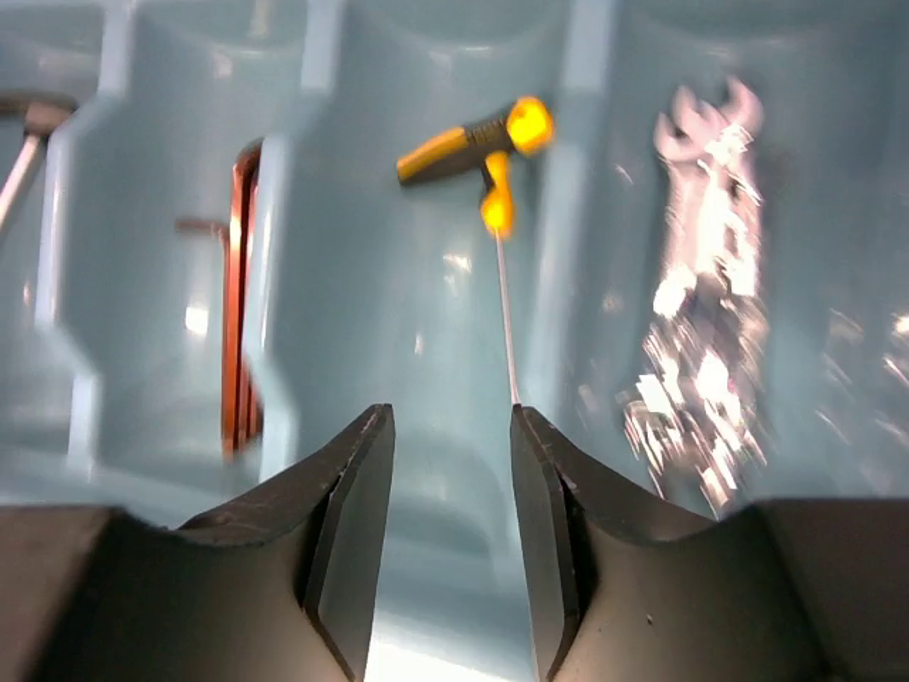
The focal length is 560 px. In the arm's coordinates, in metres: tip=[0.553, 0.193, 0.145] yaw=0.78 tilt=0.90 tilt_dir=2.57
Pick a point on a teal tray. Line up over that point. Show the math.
Teal tray: pixel (426, 327)
Going straight down, the gripper lands at: (520, 387)
Gap right in the picture ~ -0.048 m
Gap up in the picture ~ 0.029 m
Picture right, in the arm's axes = (cos(yaw), sin(yaw)) = (cos(0.78), sin(0.78)) = (0.711, 0.703)
Picture up, in the arm's axes = (-sin(yaw), cos(yaw)) = (-0.703, 0.711)
Move = gap right * picture right + gap up * picture up = -0.048 * (0.711, 0.703) + 0.029 * (-0.703, 0.711) = (-0.055, -0.013) m
Goal = tip + move = (0.553, 0.193) + (-0.055, -0.013) = (0.498, 0.180) m
Distance to move = sqrt((-0.055)**2 + (-0.013)**2) = 0.057 m
Already lined up (within 0.02 m)? 0.057 >= 0.02, so no
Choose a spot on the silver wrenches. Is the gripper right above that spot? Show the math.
Silver wrenches: pixel (702, 284)
Going straight down, the gripper lands at: (520, 387)
Gap right in the picture ~ 0.080 m
Gap up in the picture ~ 0.046 m
Picture right, in the arm's axes = (cos(yaw), sin(yaw)) = (cos(0.78), sin(0.78)) = (0.711, 0.703)
Picture up, in the arm's axes = (-sin(yaw), cos(yaw)) = (-0.703, 0.711)
Move = gap right * picture right + gap up * picture up = 0.080 * (0.711, 0.703) + 0.046 * (-0.703, 0.711) = (0.025, 0.089) m
Goal = tip + move = (0.553, 0.193) + (0.025, 0.089) = (0.578, 0.282) m
Distance to move = sqrt(0.025**2 + 0.089**2) = 0.092 m
Lined up (within 0.02 m)? 0.092 >= 0.02, so no
